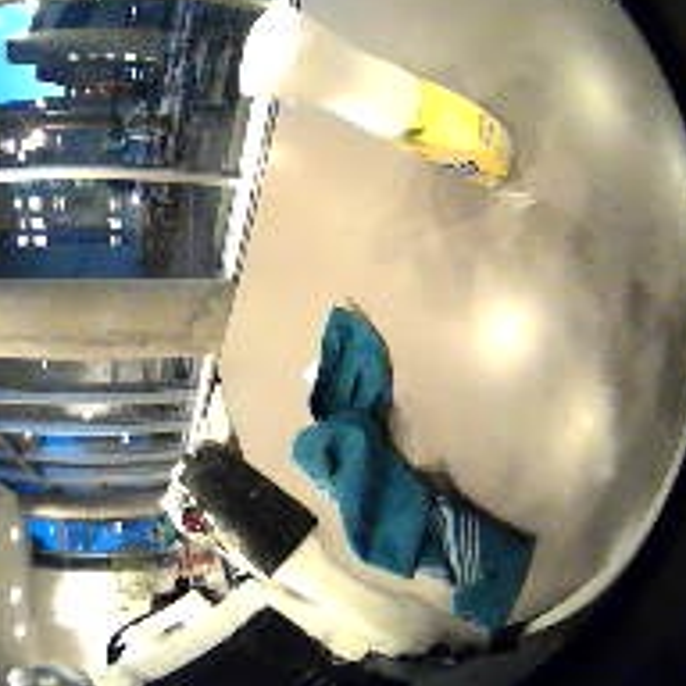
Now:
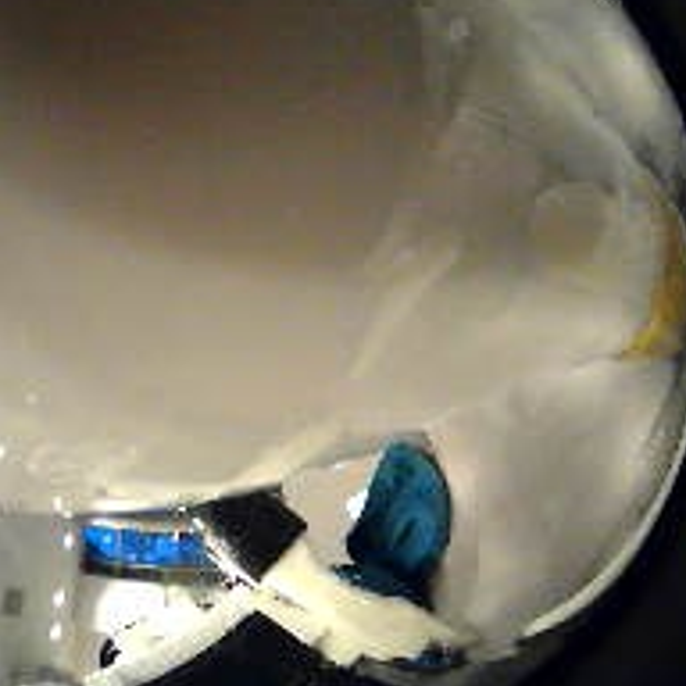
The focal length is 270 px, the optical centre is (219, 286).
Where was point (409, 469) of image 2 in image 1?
[349, 333]
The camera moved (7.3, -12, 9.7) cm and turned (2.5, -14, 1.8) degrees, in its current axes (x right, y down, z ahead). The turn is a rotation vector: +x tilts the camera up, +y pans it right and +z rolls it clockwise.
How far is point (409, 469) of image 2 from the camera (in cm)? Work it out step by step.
Match in image 1: (349, 333)
Lens distortion: too large to triangulate
Depth by eye ≈ 21.5 cm
